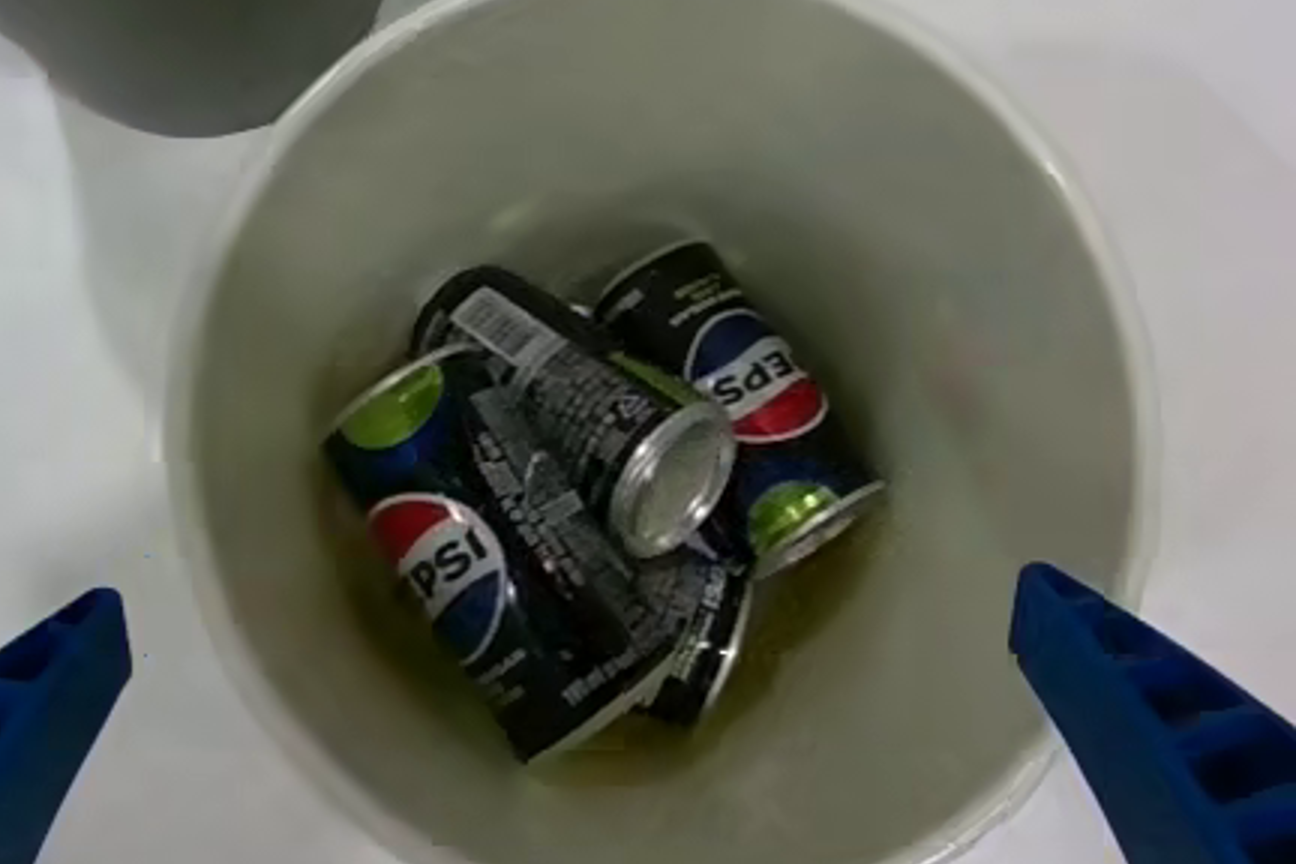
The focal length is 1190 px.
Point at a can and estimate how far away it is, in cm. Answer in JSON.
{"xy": [649, 466], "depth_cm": 33.3}
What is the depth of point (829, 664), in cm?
33.9
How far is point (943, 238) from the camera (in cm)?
31.0
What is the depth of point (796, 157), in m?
0.338
